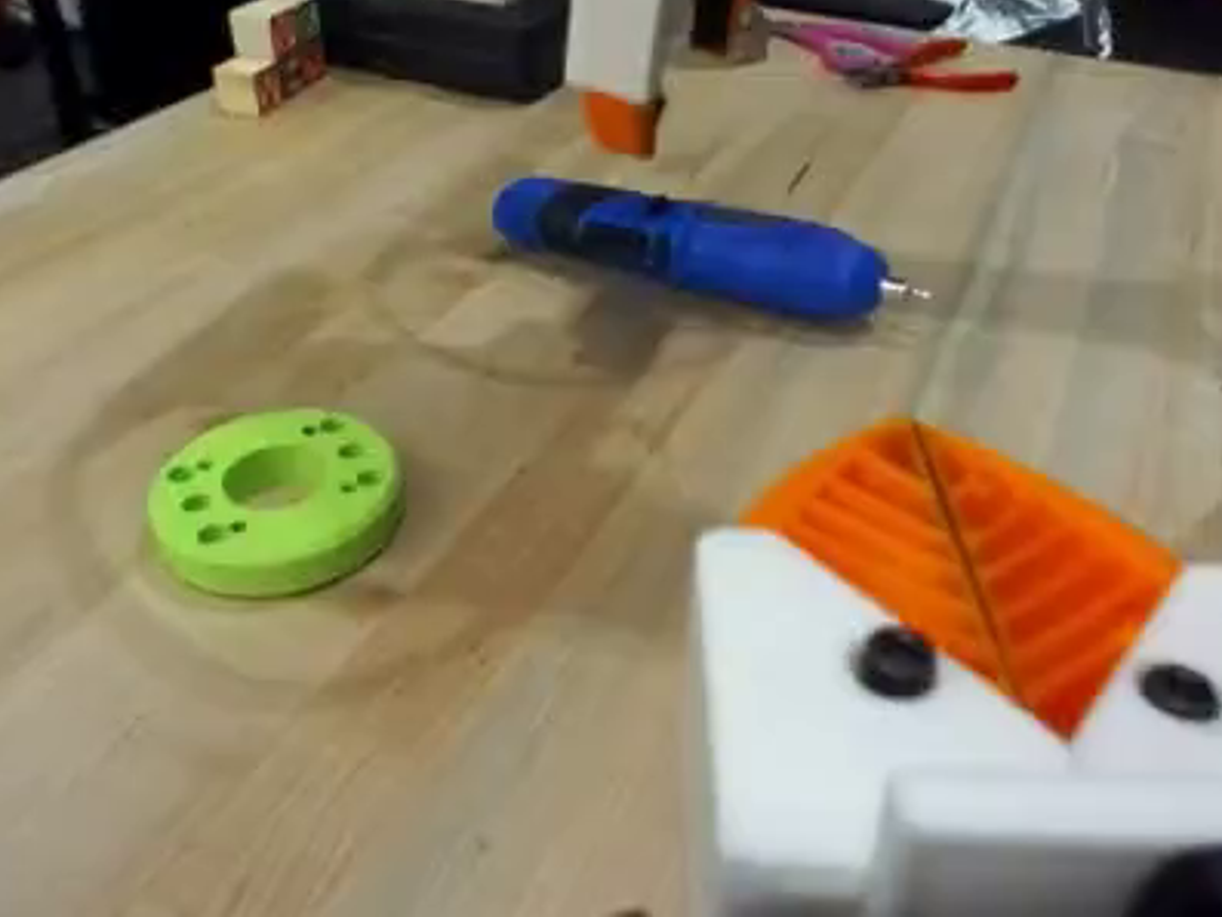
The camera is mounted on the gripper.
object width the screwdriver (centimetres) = 4
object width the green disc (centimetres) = 9
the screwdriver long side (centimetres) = 23
